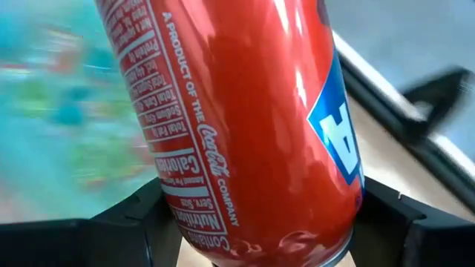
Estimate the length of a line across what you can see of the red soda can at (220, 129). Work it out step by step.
True size: about 5.6 cm
Edge pixels: (149, 148), (346, 98)
Size in pixels = sqrt((346 - 149)^2 + (148 - 98)^2) = 203 px
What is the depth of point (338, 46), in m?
0.266
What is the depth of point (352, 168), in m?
0.068
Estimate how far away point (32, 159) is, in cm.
25.5
